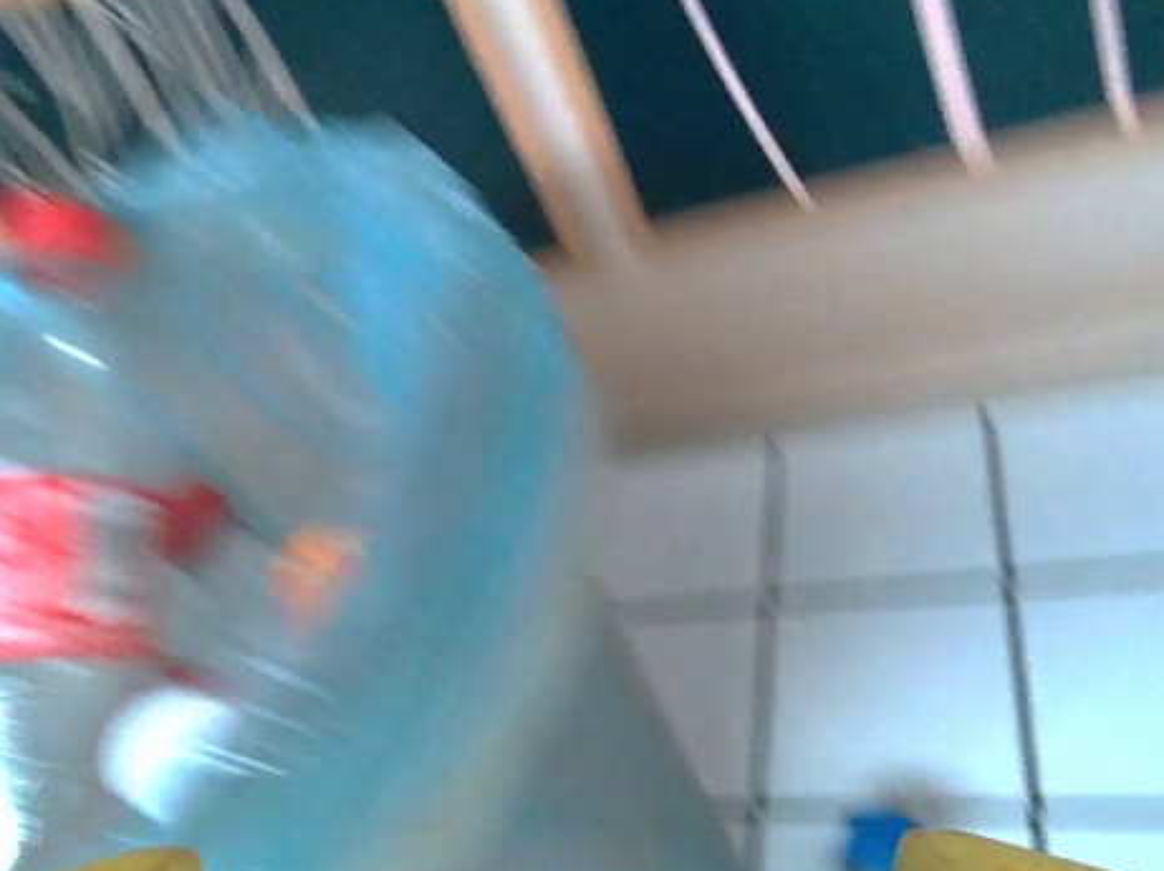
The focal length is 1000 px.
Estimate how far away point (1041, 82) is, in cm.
39.0
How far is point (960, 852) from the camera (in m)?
0.08
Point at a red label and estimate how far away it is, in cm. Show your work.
Position in the image: (31, 564)
Edge pixels: (30, 656), (35, 472)
Apparent size = √((35 - 30)² + (656 - 472)²) = 184 px
True size ≈ 4.7 cm
Distance = focal length · true size / apparent size = 1000 · 4.7 / 184 = 25.5 cm
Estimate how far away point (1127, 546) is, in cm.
39.8
